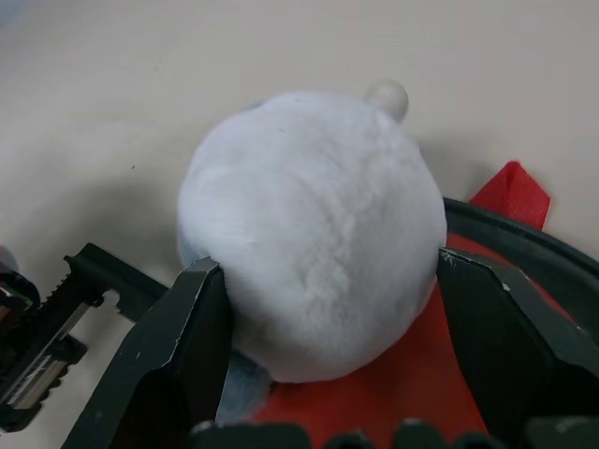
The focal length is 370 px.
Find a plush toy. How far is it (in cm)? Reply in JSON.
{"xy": [311, 195], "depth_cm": 8.2}
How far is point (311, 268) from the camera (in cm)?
7.8
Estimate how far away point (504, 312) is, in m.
0.070
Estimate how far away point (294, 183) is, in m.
0.083
